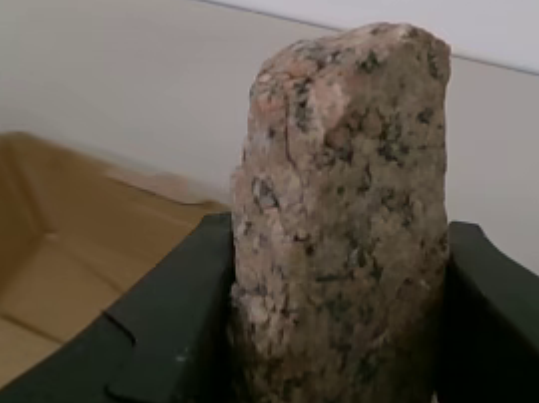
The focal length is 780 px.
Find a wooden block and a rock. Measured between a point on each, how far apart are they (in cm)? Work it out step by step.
Wooden block: pixel (0, 348), depth ~ 47.0 cm
Rock: pixel (342, 172), depth ~ 7.9 cm
Difference in the image plane ~ 21.8 cm
Depth difference = 47.0 - 7.9 = 39.1 cm
Straight-line distance = sqrt(difference in the image plane**2 + depth difference**2) = sqrt(21.8**2 + 39.1**2) = 44.8 cm
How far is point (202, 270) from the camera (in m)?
0.086
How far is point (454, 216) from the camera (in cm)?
51.4
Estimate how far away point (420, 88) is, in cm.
8.5
